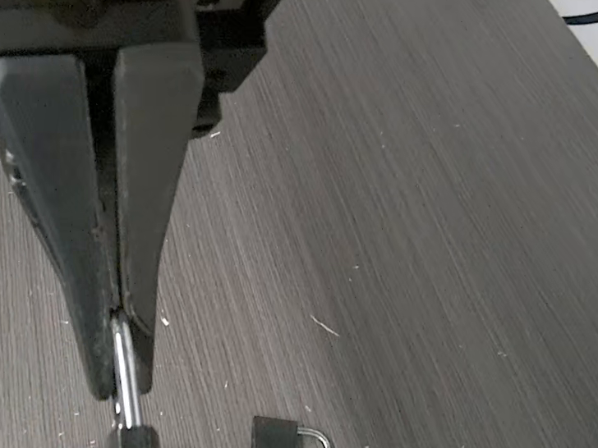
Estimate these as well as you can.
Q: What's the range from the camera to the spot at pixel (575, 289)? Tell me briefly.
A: 19.7 inches, roughly.
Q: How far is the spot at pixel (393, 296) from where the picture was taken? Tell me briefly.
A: Around 17.9 inches.
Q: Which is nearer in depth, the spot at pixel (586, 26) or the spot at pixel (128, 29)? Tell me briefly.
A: Pretty sure it's the spot at pixel (128, 29).
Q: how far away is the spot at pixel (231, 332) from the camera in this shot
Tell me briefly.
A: It's 15.9 inches away.
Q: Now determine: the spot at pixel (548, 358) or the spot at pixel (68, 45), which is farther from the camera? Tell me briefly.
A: The spot at pixel (548, 358) is deeper.
